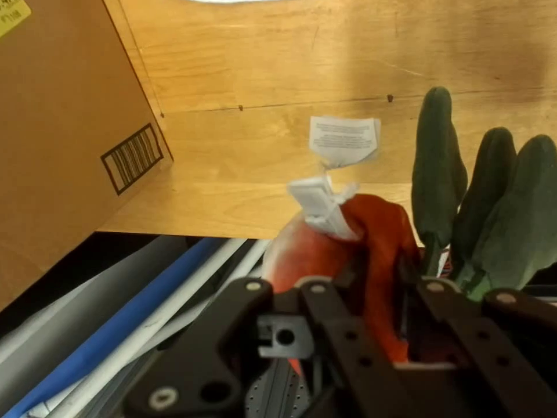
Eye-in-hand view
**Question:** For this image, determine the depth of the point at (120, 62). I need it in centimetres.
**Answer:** 39.5 cm

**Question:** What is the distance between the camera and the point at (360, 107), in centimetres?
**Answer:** 35.2 cm

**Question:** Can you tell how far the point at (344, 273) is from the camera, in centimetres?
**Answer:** 13.8 cm

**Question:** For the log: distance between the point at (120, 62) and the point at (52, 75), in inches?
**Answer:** 3.0 in

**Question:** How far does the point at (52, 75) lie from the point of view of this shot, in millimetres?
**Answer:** 331 mm

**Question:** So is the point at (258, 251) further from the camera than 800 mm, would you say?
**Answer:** yes

